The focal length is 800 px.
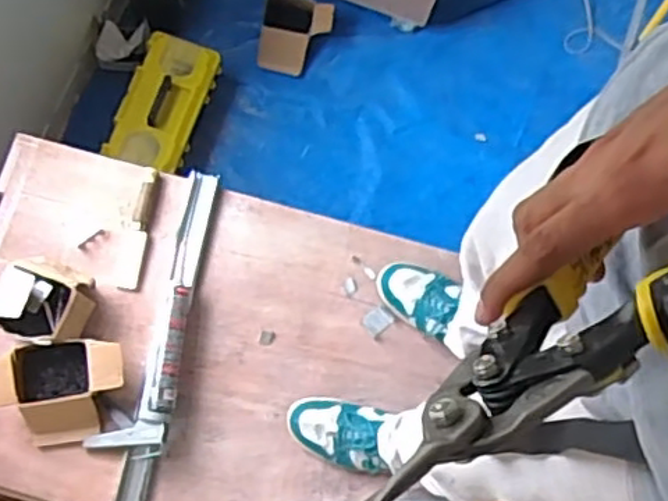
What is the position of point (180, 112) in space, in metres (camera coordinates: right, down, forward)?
(-0.423, -0.381, 2.161)

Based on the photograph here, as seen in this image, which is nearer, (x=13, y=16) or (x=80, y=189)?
(x=80, y=189)

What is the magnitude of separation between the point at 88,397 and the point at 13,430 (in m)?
0.168

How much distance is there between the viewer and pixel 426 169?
2.380 m

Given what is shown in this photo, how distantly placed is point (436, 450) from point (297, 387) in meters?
1.162

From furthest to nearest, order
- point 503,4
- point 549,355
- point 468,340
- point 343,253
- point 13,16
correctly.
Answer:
point 503,4 → point 13,16 → point 343,253 → point 468,340 → point 549,355

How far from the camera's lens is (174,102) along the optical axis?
2.146m

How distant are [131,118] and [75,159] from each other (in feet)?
2.000

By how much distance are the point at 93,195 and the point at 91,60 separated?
3.292 ft

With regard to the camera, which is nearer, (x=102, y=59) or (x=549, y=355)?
(x=549, y=355)

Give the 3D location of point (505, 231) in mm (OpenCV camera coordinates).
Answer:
(157, -18, 750)

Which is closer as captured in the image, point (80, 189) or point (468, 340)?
point (468, 340)

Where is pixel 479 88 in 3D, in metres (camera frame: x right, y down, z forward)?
(0.436, -0.490, 2.451)

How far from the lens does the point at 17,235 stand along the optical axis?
56.21 inches

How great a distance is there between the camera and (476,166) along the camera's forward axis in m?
2.398

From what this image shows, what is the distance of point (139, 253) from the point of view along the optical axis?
1.440 m

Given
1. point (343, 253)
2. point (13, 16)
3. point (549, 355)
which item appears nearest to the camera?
point (549, 355)

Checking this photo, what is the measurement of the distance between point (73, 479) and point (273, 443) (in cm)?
35.1

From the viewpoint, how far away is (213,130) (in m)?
2.275

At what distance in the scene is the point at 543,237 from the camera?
343mm

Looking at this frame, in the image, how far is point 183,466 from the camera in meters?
1.366

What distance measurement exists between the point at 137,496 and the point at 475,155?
4.864 feet

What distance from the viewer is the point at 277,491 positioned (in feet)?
4.539
